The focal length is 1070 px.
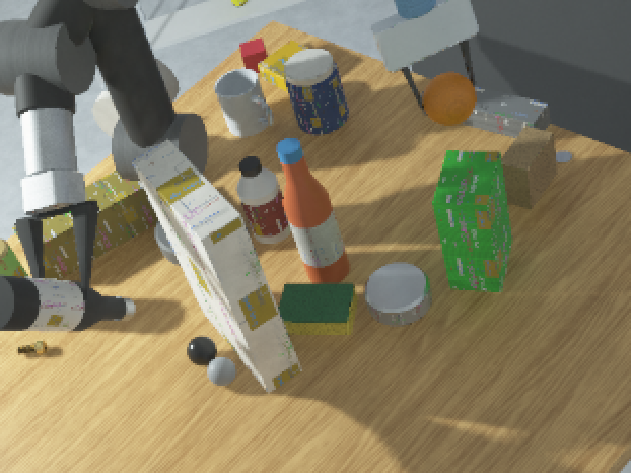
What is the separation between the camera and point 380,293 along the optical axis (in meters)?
1.378

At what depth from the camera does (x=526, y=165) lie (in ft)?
4.656

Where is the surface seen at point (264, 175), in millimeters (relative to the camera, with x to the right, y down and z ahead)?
(-70, -83, 1470)

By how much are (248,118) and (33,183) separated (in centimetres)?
51.4

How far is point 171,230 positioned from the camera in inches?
51.16

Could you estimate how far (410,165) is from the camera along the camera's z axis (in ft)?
5.183

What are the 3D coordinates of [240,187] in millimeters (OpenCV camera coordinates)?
(-104, -67, 1479)

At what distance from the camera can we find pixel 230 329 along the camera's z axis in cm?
133.4

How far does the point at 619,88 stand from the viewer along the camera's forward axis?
190.6 cm

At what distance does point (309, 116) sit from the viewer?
164.1 cm

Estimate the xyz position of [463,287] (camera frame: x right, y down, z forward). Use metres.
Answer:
(0.190, 0.066, 1.392)

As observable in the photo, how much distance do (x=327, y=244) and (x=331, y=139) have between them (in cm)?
30.6

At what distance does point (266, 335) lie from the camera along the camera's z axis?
1290 mm

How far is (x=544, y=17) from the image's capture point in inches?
75.48

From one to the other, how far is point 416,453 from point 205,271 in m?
0.324

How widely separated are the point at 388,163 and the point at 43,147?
55.4cm
